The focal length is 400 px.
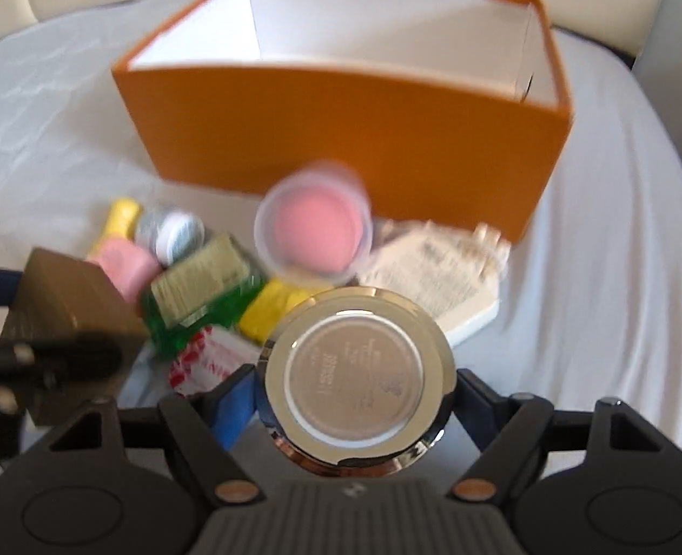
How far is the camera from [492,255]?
0.899 ft

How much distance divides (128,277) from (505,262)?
0.890ft

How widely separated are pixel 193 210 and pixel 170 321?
12.2 cm

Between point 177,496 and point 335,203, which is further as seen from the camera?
point 335,203

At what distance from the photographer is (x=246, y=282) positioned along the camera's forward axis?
0.872 ft

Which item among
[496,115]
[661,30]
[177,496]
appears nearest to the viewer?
[177,496]

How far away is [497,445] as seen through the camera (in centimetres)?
6.8

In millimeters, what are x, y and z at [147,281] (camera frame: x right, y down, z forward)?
(-139, 3, 267)

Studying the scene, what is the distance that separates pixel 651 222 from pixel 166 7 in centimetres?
87.0

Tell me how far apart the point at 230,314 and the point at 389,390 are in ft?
0.57

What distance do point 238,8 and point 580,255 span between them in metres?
0.42

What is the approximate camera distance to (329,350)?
4.80 inches

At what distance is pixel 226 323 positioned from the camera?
0.26 metres

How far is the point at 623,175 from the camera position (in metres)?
0.34

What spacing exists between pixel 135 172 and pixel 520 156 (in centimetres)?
35.4

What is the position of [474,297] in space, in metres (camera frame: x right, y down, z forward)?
(0.088, 0.013, 0.256)

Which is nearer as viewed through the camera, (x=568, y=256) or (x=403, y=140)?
(x=403, y=140)

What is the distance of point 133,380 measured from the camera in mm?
258

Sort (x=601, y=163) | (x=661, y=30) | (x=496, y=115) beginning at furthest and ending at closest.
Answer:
1. (x=661, y=30)
2. (x=601, y=163)
3. (x=496, y=115)

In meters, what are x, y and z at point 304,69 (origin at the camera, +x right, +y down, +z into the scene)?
(-0.022, -0.118, 0.207)

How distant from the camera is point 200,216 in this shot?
0.33m

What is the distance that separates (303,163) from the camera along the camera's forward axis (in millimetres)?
277

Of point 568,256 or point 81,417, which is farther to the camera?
point 568,256
